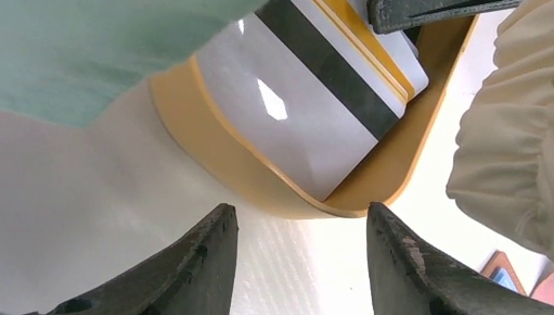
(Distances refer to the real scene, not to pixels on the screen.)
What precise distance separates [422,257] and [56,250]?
110 mm

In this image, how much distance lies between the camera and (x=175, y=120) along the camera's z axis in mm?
154

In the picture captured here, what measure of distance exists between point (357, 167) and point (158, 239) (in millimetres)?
85

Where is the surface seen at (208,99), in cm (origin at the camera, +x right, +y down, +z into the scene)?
(-1.9, -1.6, 13.4)

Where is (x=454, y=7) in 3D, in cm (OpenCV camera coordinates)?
(6.8, -5.8, 17.5)

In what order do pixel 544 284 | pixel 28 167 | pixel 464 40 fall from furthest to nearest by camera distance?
pixel 544 284, pixel 464 40, pixel 28 167

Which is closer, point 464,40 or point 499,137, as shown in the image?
point 499,137

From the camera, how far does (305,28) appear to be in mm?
180

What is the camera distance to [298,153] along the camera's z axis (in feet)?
0.592

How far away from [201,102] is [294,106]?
2.05 inches

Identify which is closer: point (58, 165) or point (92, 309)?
point (92, 309)

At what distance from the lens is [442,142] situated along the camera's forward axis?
257mm

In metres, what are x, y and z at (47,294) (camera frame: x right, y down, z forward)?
(-0.068, 0.041, 0.143)

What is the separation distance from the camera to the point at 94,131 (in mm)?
158

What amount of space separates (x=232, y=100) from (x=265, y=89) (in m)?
0.013

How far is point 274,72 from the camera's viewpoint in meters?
0.175

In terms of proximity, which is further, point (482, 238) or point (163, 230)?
point (482, 238)

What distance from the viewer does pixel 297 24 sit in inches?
7.03

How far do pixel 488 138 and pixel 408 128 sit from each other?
9.8 centimetres

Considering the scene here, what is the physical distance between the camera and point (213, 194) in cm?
17.7

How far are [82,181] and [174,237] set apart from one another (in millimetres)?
35

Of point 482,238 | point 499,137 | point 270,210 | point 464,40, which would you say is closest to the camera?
point 499,137

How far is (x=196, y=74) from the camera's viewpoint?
0.434 feet
